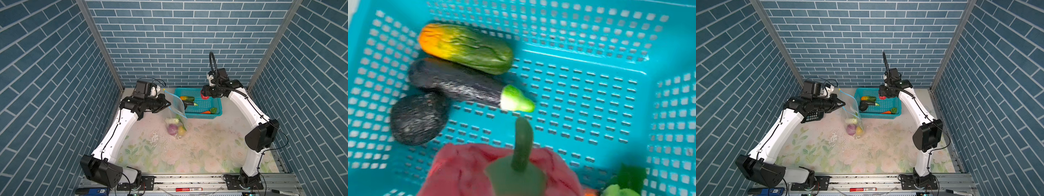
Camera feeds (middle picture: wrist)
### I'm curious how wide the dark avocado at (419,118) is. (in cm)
6.9 centimetres

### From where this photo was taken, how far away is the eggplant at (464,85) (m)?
0.333 metres

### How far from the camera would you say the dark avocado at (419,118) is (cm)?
31.9 centimetres

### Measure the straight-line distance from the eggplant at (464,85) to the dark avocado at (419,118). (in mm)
62 millimetres

